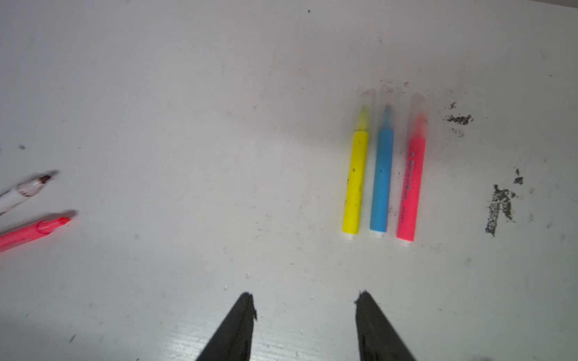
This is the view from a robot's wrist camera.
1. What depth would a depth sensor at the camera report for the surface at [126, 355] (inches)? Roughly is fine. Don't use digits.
ten inches
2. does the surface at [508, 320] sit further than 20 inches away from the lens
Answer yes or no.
no
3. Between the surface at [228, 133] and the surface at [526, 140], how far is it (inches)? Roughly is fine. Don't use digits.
twelve inches
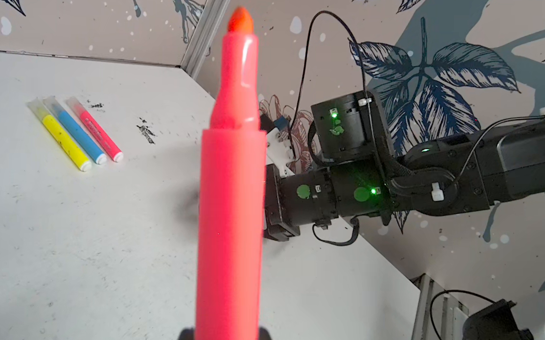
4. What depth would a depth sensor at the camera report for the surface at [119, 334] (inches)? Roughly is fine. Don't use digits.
eleven inches
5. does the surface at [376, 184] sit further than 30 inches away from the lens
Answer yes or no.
no
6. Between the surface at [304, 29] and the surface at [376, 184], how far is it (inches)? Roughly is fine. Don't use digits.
nineteen inches
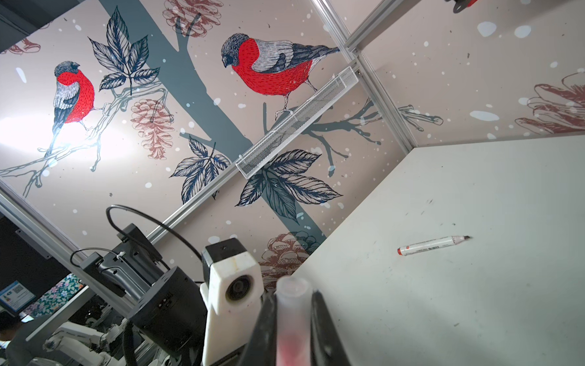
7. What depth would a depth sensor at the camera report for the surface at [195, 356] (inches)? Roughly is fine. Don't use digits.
nine inches
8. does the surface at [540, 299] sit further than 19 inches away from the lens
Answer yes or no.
no
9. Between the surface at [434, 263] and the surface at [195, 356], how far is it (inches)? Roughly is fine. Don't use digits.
sixteen inches
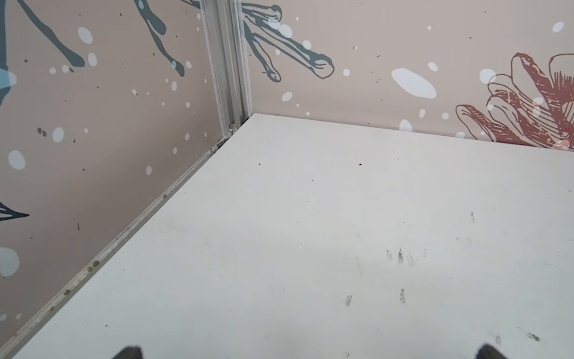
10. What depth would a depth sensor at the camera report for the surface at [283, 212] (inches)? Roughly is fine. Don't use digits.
thirteen inches
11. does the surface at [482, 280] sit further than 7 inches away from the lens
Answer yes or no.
yes
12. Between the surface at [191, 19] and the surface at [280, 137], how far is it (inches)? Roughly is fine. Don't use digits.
seven inches
